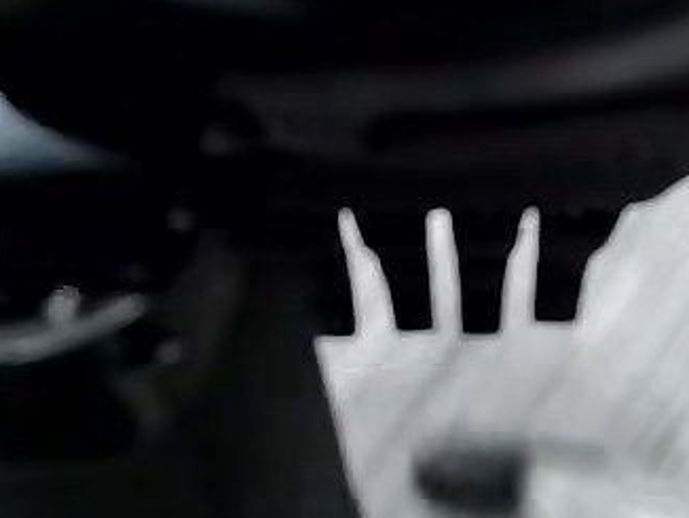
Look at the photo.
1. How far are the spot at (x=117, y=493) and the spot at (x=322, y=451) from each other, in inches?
0.9 in
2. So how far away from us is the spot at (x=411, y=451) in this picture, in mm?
611 mm
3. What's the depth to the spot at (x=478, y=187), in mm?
59 mm
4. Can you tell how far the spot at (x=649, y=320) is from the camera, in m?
0.572 m
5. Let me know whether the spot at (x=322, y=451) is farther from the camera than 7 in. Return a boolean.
false
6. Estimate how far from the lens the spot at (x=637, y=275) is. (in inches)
23.2 in
